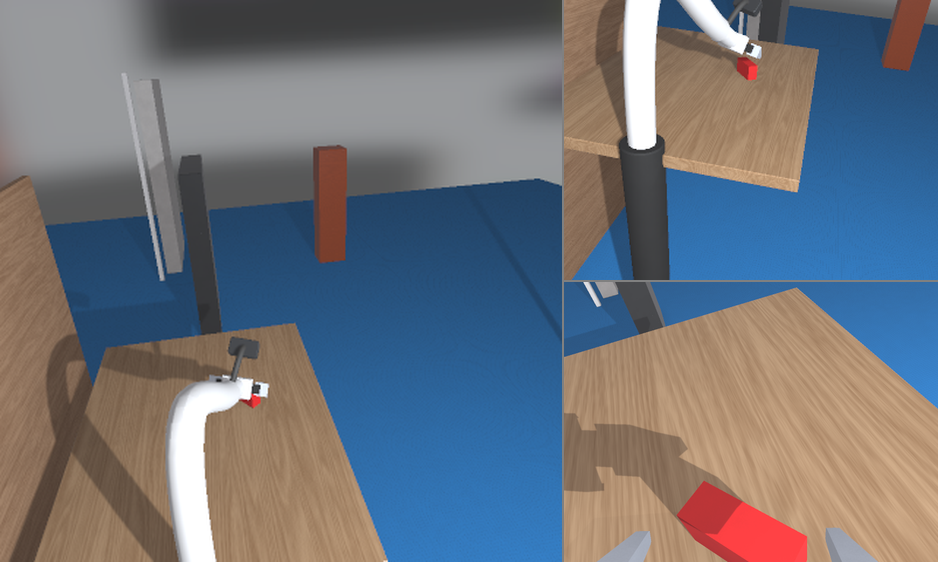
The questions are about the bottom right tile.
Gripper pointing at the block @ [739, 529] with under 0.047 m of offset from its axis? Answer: Yes
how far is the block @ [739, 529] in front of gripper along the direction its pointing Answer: Roughly 3.2 cm
